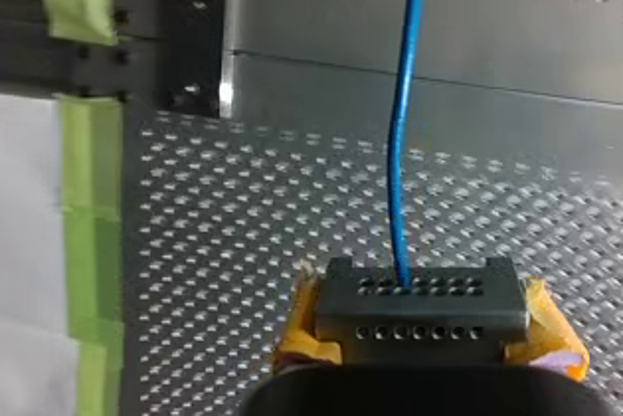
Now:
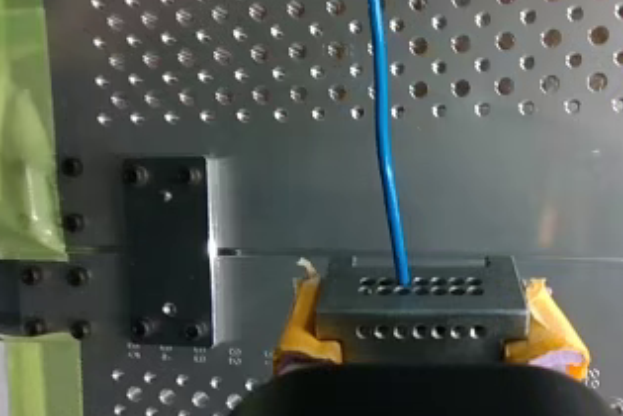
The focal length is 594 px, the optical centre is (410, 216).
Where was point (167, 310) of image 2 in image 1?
[191, 89]
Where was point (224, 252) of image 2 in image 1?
[236, 53]
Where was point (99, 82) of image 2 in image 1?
out of view
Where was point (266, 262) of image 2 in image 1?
[265, 64]
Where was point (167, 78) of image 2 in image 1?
out of view
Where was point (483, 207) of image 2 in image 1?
[418, 45]
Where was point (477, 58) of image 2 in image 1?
out of view
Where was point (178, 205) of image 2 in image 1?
[206, 13]
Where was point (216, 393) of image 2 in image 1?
[219, 151]
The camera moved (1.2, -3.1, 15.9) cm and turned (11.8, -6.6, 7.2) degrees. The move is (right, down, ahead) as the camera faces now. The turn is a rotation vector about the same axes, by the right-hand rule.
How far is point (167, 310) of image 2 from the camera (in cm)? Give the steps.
Same point in image 1: (191, 89)
Lens distortion: small
Corrected for the turn = (191, 89) rotated by (-11.8, 6.6, -7.2) degrees = (263, 238)
Parallax in x = 263 − 167 = 96 px
Pixels from centre = 263 − 410 = -147 px
Depth = (focal length × move right − pixels from centre × move ahead) ÷ parallax = (594 × 1.2 − (-147) × 15.9) ÷ 96 = (712.8 − (-2337.3)) ÷ 96 = 3050.1 ÷ 96 = 31.8 cm
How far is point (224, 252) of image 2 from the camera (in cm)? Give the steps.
Same point in image 1: (236, 53)
Lens distortion: small
Corrected for the turn = (236, 53) rotated by (-11.8, 6.6, -7.2) degrees = (302, 199)
Parallax in x = 302 − 224 = 78 px
Pixels from centre = 302 − 410 = -108 px
Depth = (focal length × move right − pixels from centre × move ahead) ÷ parallax = (594 × 1.2 − (-108) × 15.9) ÷ 78 = (712.8 − (-1717.2)) ÷ 78 = 2430 ÷ 78 = 31.2 cm
